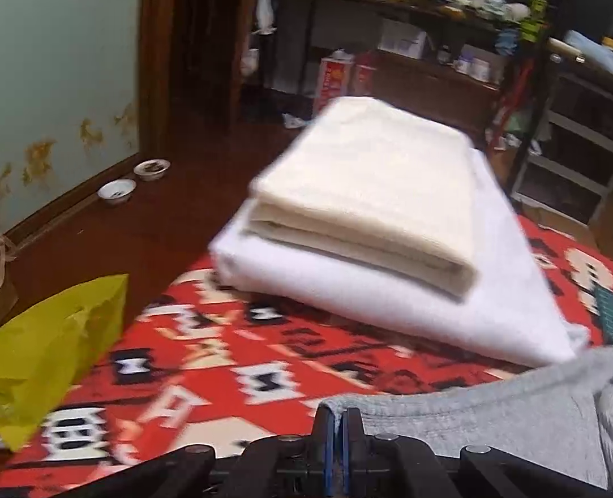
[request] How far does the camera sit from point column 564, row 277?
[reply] Close to 36.8 cm.
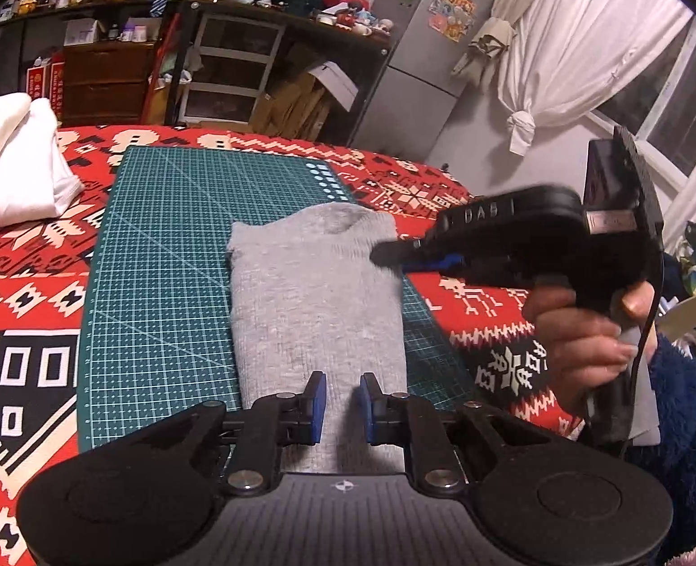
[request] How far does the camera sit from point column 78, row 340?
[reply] Close to 16.6 cm.
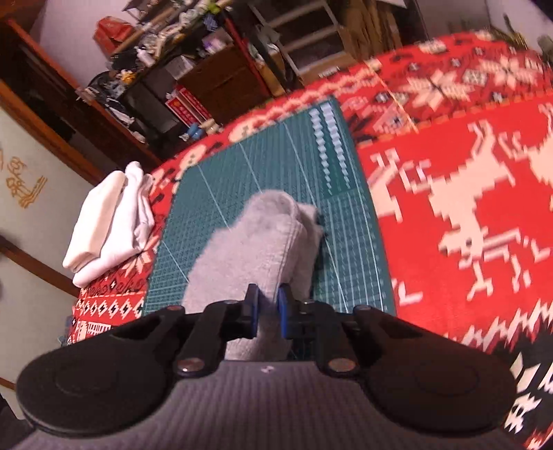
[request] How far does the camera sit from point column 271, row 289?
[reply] Close to 14.5 cm.
